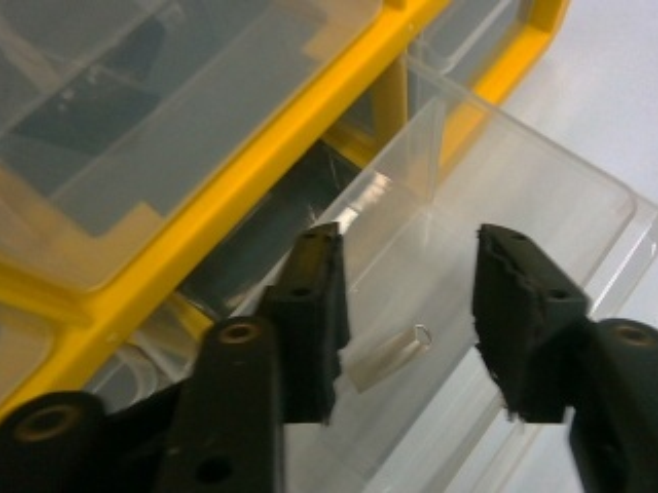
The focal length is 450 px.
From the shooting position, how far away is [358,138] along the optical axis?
21.9cm

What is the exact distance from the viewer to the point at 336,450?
0.653 feet

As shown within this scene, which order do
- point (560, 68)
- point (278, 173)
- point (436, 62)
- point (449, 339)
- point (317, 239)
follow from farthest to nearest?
point (560, 68) > point (449, 339) > point (436, 62) > point (278, 173) > point (317, 239)

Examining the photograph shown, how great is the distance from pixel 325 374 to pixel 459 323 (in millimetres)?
142

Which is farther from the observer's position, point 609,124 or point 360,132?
point 609,124

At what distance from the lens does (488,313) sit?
0.095 meters

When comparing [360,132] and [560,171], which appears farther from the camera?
[360,132]

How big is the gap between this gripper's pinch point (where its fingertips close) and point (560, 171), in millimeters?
59

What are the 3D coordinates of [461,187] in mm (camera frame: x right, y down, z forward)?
(72, -32, 235)

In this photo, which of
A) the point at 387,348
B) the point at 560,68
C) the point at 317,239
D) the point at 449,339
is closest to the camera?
the point at 317,239

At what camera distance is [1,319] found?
94 millimetres

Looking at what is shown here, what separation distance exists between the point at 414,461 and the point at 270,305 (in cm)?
14.7

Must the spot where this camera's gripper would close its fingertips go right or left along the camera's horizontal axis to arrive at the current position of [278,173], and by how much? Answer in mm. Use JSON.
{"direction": "left", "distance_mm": 33}

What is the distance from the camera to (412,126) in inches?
5.51

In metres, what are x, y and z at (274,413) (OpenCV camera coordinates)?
(-0.007, 0.022, 0.058)

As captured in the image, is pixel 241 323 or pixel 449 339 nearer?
pixel 241 323

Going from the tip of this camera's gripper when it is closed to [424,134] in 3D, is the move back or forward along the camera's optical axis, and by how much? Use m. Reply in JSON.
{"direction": "forward", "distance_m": 0.039}

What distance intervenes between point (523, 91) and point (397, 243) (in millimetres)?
120

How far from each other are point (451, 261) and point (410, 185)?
55 millimetres

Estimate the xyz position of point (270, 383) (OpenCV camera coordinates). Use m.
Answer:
(-0.008, 0.019, 0.063)

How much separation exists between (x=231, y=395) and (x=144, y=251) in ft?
0.209

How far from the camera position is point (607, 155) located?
0.748 ft

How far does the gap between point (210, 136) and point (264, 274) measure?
0.123 meters

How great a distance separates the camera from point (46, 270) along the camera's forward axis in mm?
101

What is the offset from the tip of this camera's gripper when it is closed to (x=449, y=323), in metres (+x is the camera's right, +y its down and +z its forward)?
(0.038, 0.030, 0.098)

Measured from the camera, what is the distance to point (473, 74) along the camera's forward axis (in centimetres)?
22.3

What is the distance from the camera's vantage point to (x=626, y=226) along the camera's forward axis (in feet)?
0.361
